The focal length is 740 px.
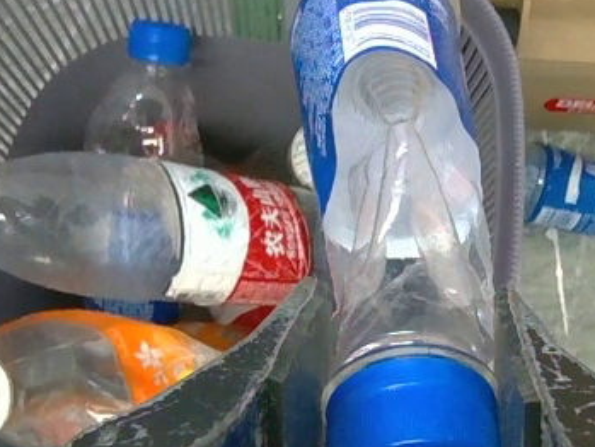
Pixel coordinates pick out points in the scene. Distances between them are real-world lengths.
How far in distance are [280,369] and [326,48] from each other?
0.112 metres

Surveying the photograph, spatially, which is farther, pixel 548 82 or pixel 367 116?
pixel 548 82

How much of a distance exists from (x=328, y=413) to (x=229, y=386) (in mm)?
37

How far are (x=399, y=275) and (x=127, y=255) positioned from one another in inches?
8.58

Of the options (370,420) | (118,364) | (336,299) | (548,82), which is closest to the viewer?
(370,420)

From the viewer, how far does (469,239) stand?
14.8 cm

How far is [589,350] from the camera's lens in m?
0.560

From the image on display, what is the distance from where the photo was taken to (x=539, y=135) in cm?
61.6

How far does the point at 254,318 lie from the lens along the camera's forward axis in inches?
15.88

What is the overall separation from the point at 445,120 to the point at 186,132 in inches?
10.04

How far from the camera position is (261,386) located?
0.094m

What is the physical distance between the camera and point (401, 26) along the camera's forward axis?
18.8cm

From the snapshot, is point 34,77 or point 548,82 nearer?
point 34,77

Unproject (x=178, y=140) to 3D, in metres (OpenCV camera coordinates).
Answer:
(-0.059, -0.043, 0.399)

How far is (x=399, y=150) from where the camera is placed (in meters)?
0.161

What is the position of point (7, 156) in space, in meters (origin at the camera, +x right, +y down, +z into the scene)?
(-0.129, -0.031, 0.369)

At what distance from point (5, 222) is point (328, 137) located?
0.616ft

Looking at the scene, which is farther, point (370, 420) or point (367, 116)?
point (367, 116)

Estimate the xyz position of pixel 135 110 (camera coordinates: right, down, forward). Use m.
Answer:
(-0.079, -0.058, 0.398)

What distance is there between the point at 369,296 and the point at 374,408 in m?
0.026

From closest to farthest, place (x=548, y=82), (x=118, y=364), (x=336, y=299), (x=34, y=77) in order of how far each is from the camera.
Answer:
(x=336, y=299) → (x=118, y=364) → (x=34, y=77) → (x=548, y=82)

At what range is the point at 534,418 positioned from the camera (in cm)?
8.3

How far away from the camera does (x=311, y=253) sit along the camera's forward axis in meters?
0.398
